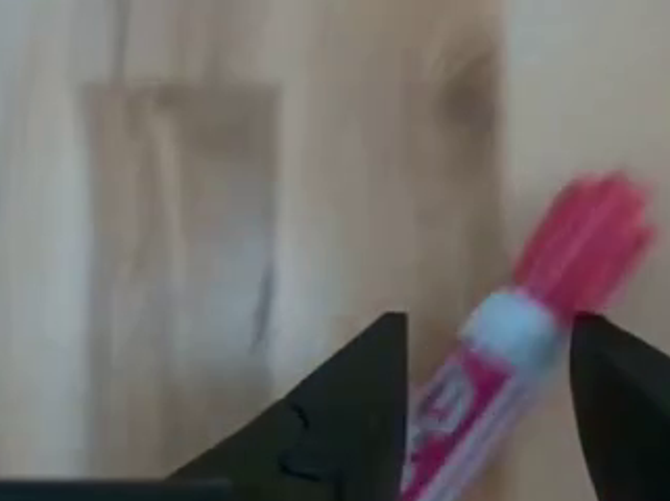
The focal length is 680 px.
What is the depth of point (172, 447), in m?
0.125
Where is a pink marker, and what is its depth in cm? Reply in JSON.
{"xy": [591, 236], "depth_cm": 12.2}
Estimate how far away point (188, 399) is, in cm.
12.6
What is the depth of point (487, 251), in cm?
13.0
